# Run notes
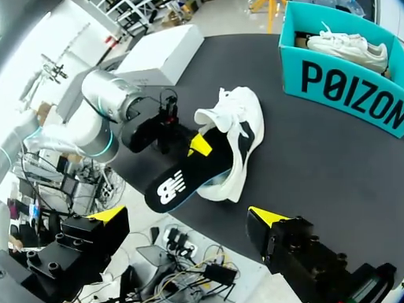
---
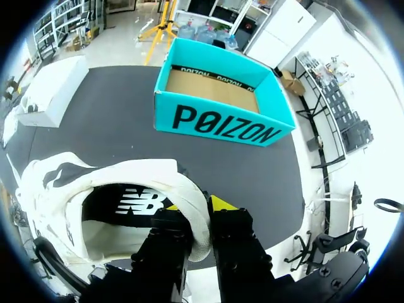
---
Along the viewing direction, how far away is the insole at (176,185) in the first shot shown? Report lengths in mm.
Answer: 258 mm
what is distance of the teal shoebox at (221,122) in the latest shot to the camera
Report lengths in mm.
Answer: 331 mm
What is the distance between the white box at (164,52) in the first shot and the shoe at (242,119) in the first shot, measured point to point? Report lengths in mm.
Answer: 416 mm
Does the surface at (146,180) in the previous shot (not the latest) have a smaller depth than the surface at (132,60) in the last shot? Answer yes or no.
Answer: yes
